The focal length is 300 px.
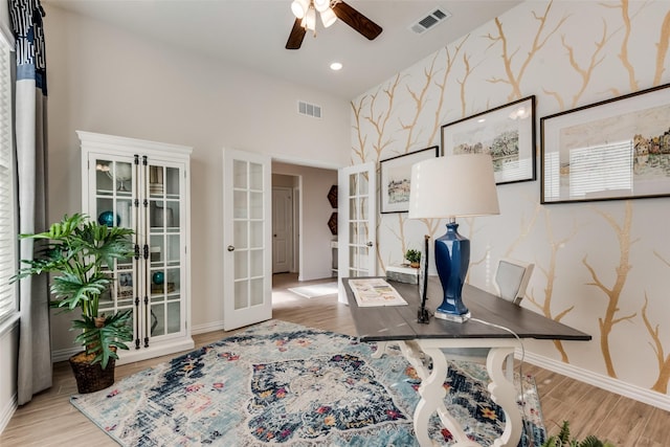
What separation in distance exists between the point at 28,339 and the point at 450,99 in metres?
3.97

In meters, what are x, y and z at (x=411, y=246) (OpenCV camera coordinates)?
(0.93, 0.28, 3.57)

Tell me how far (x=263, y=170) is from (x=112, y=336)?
2.20 meters

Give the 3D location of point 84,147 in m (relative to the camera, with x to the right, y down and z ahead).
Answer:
(-1.98, -0.60, 2.34)

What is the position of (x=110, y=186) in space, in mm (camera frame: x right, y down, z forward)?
(-1869, -305, 2463)

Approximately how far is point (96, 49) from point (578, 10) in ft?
13.0

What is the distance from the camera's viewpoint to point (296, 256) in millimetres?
7223

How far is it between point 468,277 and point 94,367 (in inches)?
123

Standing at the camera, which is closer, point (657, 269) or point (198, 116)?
point (657, 269)

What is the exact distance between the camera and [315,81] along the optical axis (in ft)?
12.6

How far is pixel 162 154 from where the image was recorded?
2660mm

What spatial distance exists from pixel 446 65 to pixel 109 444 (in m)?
3.99

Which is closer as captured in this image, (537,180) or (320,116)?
(537,180)

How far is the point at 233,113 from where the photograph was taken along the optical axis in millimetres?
3416

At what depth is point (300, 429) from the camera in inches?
64.7

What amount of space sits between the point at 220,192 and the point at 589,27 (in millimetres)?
3508

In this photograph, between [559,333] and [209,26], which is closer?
[559,333]

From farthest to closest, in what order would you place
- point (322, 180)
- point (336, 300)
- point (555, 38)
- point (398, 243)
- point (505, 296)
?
point (322, 180) > point (336, 300) > point (398, 243) > point (555, 38) > point (505, 296)

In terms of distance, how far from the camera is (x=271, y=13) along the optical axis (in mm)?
2562

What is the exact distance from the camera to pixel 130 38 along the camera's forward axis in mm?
2824

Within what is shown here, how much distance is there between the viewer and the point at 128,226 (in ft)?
8.27

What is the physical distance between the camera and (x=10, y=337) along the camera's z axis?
186cm

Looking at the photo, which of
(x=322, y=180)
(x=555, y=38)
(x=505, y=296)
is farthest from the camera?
(x=322, y=180)
